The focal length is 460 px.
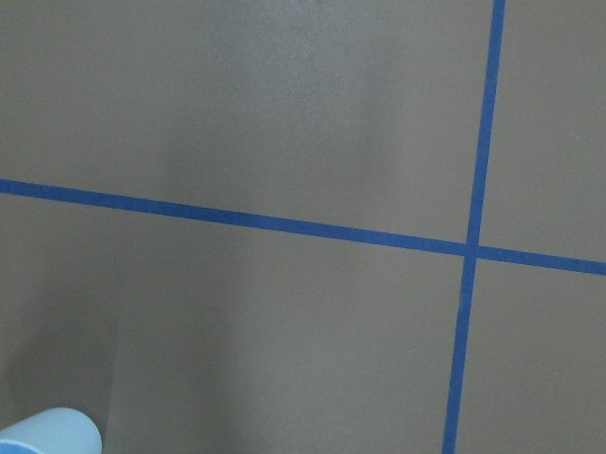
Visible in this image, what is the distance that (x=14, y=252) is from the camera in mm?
326

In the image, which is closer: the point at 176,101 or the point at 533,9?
the point at 176,101

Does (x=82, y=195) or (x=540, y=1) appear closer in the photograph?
(x=82, y=195)

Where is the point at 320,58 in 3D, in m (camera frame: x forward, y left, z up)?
(0.352, -0.013, 0.130)

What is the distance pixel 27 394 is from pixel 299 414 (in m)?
0.196

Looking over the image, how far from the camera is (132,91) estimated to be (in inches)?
13.30

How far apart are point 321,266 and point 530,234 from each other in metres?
0.169

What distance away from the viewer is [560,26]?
0.371m

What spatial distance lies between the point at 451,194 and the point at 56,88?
0.307 m

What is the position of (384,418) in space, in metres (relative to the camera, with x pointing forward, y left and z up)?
(0.349, -0.062, -0.146)

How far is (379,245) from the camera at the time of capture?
35.2 cm

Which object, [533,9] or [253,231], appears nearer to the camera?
[253,231]

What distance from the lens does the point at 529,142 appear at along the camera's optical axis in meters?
0.366

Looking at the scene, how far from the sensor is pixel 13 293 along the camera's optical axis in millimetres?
325

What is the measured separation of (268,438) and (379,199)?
198 mm

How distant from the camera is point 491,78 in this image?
36.5cm

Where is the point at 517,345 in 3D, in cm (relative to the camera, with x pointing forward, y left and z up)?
(36.1, -16.9, -9.4)

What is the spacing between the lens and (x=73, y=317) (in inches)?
12.95

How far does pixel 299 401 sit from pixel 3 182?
10.57 inches

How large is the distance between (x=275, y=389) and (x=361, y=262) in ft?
0.376

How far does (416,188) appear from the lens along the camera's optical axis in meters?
0.356
